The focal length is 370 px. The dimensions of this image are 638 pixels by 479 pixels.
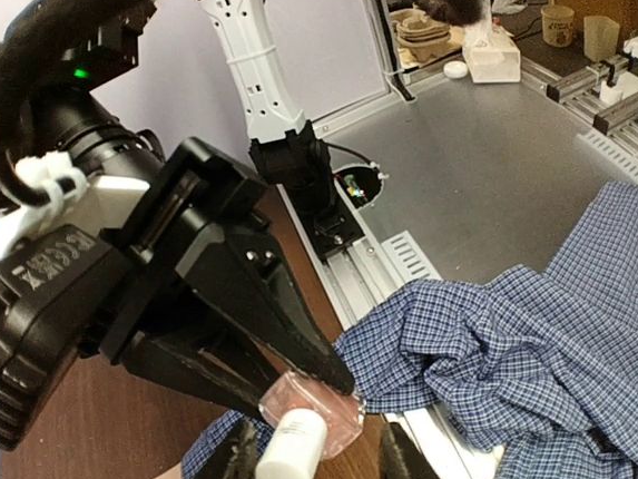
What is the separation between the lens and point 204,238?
0.116 metres

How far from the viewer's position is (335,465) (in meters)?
0.330

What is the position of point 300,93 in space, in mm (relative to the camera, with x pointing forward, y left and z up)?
(660, 35, 271)

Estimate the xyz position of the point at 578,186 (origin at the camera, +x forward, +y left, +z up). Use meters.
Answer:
(0.430, -0.358, 0.074)

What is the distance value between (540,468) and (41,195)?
1.257 feet

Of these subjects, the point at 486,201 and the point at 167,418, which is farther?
the point at 486,201

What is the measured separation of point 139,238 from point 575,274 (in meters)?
0.424

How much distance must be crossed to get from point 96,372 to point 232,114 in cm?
48.8

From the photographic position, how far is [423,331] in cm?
32.7

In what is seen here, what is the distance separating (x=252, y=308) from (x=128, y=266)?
4.5 cm

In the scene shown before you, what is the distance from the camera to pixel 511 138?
0.523 metres

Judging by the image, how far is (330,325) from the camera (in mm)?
434

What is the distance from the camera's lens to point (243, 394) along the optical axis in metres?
0.128

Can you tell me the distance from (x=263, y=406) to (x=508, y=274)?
1.022ft

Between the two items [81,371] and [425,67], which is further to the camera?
[425,67]

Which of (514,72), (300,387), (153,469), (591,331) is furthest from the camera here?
(514,72)

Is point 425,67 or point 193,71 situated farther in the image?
point 425,67

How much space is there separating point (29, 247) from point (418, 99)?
0.697m

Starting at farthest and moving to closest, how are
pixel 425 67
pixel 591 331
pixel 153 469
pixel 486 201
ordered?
pixel 425 67, pixel 486 201, pixel 153 469, pixel 591 331

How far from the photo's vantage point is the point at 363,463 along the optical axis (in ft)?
1.060

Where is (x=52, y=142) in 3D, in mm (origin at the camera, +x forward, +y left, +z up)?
(135, 119, 44)

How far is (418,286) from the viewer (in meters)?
0.346

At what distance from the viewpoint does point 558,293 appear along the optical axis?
0.320 m
